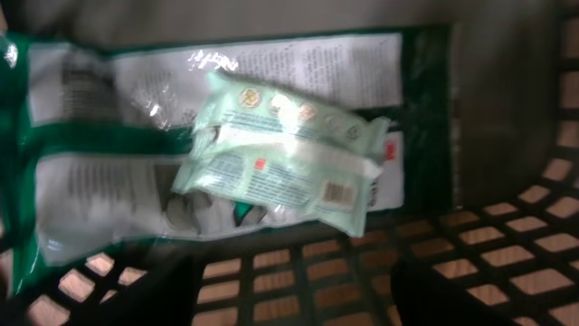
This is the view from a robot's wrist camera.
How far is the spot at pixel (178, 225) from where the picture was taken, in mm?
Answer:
187 mm
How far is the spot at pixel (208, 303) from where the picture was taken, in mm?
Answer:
186 mm
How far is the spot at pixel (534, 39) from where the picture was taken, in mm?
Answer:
216 mm
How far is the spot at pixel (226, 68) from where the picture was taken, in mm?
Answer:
200 mm
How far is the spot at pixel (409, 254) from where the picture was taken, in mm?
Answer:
200 mm
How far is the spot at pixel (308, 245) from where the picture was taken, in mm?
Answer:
222 mm
